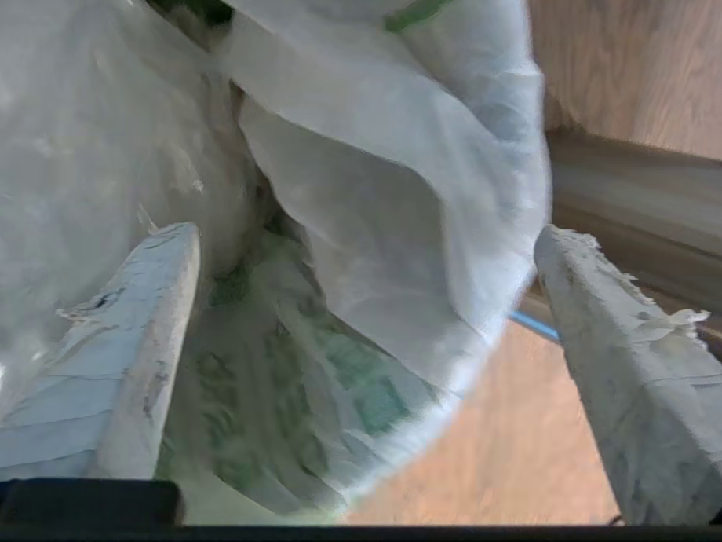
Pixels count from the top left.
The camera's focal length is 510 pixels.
What's the camera depth reading for the point at [496, 248] in cm? No need to be exact.
Answer: Depth: 15 cm.
Along the viewing direction, how far away is the point at [391, 265] in cm? No need to be exact.
Answer: Maybe 17 cm.
the depth at the point at [224, 343] in cm? No need to be exact.
Answer: It's roughly 22 cm from the lens.
Say which is nearer to the lens: the point at [219, 351] or the point at [480, 446].
Answer: The nearer one is the point at [219, 351].
Between the point at [496, 248] and the point at [224, 343], what's the distance in cm? No need to be exact.
Answer: Around 12 cm.
What is the depth value of the point at [682, 115] in cm? No need to be exact.
Answer: About 65 cm.
